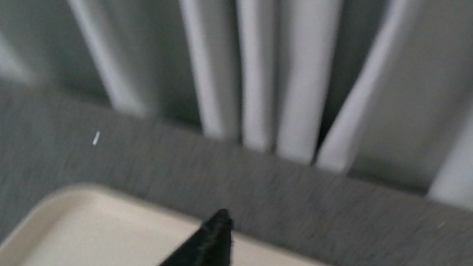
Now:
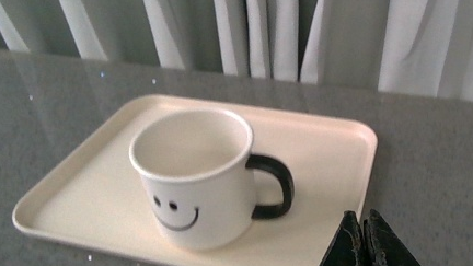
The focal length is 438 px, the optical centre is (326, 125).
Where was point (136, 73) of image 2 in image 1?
[71, 118]
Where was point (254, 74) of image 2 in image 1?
[248, 143]
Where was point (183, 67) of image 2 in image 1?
[143, 113]
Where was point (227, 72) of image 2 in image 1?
[207, 133]
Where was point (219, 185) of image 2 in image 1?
out of view
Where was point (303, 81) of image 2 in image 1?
[321, 166]
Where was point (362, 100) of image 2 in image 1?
[410, 220]
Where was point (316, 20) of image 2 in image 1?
[356, 100]
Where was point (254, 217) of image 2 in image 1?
out of view
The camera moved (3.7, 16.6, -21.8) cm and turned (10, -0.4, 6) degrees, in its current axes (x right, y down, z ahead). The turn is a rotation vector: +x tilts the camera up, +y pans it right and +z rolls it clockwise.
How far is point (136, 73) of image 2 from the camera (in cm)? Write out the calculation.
Match in image 1: (71, 118)
Lens distortion: small
Corrected for the turn = (71, 118) rotated by (-10, 0.4, -6) degrees = (75, 222)
Shift in y = 222 − 73 = 149 px
Pixels from centre = 222 − 125 = 97 px
Depth = (focal length × move down − pixels from centre × move ahead) ÷ shift = (438 × 16.6 − 97 × (-21.8)) ÷ 149 = (7270.8 − (-2114.6)) ÷ 149 = 9385.4 ÷ 149 = 63.0 cm
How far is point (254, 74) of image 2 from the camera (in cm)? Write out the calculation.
Match in image 1: (248, 143)
Lens distortion: small
Corrected for the turn = (248, 143) rotated by (-10, 0.4, -6) degrees = (256, 229)
Shift in y = 229 − 74 = 155 px
Pixels from centre = 229 − 125 = 104 px
Depth = (focal length × move down − pixels from centre × move ahead) ÷ shift = (438 × 16.6 − 104 × (-21.8)) ÷ 155 = (7270.8 − (-2267.2)) ÷ 155 = 9538 ÷ 155 = 61.5 cm
